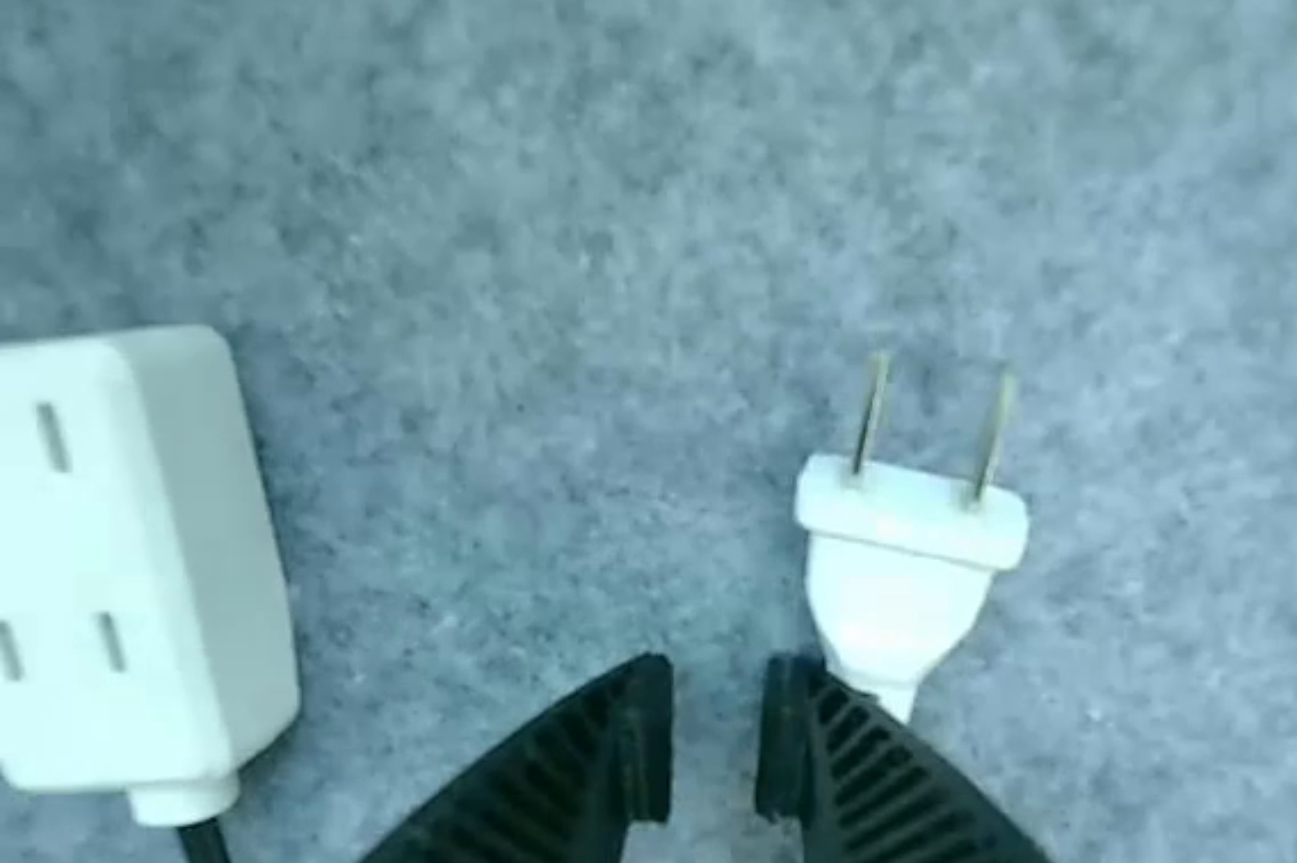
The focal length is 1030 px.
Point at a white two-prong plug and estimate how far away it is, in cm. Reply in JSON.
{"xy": [909, 546], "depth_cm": 10.8}
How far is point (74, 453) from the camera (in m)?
0.104
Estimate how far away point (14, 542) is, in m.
0.106
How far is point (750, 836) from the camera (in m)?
0.128
